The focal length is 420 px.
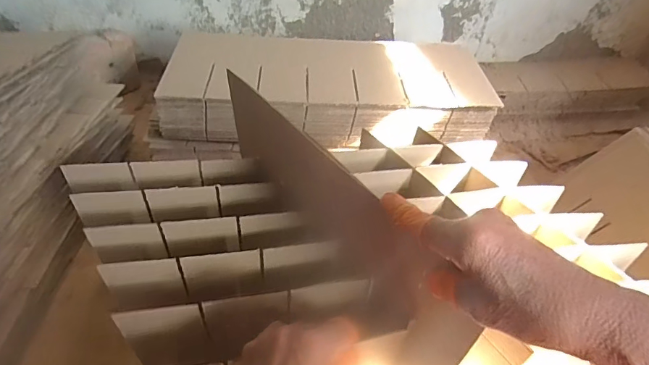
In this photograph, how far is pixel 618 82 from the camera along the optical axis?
910 mm

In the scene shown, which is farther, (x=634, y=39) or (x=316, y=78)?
(x=634, y=39)

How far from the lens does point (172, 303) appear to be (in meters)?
0.42

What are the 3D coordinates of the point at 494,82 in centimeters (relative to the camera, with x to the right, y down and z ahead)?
(37.4, -22.1, 92.9)

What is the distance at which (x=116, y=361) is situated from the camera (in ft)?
1.68

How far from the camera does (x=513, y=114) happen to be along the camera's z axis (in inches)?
36.64

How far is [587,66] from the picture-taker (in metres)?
0.96

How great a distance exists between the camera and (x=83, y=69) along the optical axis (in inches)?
31.55

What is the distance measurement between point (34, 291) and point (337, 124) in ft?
1.53

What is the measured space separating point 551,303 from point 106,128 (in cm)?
69.7

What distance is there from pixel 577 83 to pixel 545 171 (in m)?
0.23

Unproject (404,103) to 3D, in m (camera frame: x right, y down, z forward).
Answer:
(0.120, -0.118, 0.632)

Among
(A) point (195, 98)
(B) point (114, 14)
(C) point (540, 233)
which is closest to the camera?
(C) point (540, 233)

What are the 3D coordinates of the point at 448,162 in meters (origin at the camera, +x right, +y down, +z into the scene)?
(0.158, -0.025, 0.536)

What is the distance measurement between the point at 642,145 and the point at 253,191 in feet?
1.89

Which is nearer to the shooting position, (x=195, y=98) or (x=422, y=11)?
(x=195, y=98)

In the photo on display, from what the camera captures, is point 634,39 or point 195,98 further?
point 634,39

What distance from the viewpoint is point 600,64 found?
0.96 meters

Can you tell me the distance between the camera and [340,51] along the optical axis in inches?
29.12

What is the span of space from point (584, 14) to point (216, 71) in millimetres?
802

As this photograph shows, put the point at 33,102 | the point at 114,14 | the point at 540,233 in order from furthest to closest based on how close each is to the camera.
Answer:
the point at 114,14, the point at 33,102, the point at 540,233

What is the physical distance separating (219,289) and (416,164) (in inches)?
11.57

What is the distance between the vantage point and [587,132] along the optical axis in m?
0.93
